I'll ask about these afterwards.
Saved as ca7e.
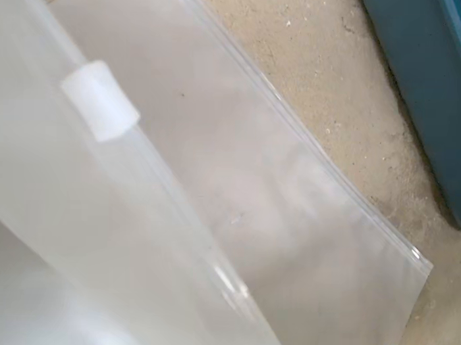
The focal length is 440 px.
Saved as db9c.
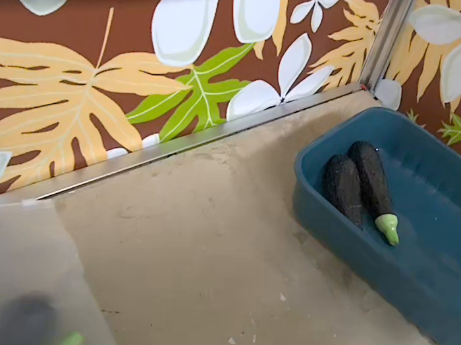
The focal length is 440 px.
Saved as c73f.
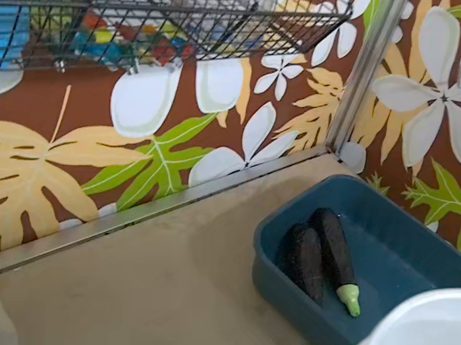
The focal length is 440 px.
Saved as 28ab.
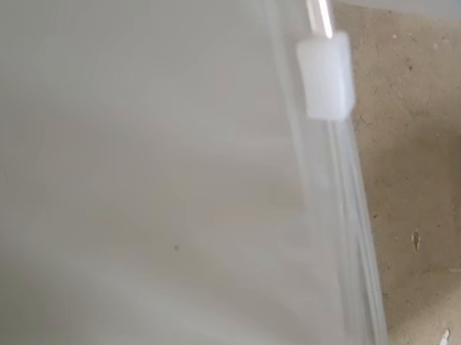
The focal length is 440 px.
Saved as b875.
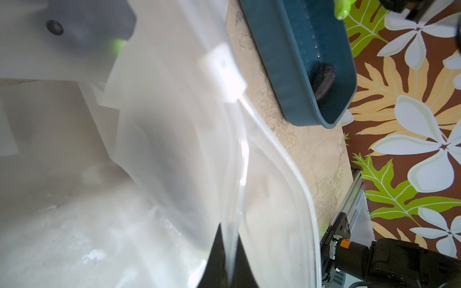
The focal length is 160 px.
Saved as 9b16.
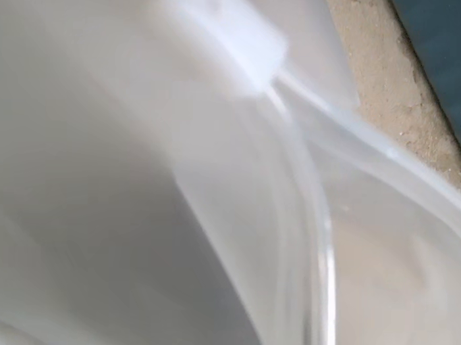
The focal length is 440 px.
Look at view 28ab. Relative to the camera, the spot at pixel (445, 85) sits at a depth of 9.2 inches.
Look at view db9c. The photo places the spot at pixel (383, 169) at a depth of 22.8 inches.
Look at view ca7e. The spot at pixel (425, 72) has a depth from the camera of 11.1 inches.
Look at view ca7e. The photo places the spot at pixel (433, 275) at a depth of 11.8 inches.
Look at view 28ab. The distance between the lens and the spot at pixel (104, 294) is 6.0 inches.
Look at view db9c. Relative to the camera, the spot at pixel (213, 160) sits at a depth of 23.4 inches.
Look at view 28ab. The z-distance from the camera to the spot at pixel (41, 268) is 5.8 inches.
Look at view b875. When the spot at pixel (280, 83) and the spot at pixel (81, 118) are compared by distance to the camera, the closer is the spot at pixel (81, 118).
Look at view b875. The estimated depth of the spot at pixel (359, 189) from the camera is 21.3 inches.
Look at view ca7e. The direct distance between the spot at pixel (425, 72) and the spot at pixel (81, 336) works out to 9.6 inches.
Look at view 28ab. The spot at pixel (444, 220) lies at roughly 8.8 inches from the camera.
